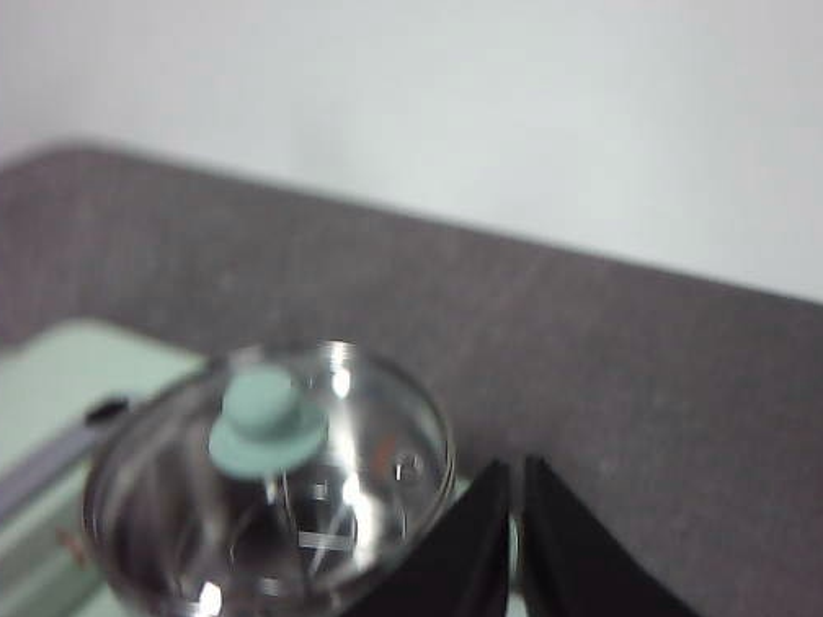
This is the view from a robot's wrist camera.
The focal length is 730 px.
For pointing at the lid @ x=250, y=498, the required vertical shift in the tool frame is down.
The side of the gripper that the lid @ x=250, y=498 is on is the left.
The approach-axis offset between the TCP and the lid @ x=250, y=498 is 0.197 m.
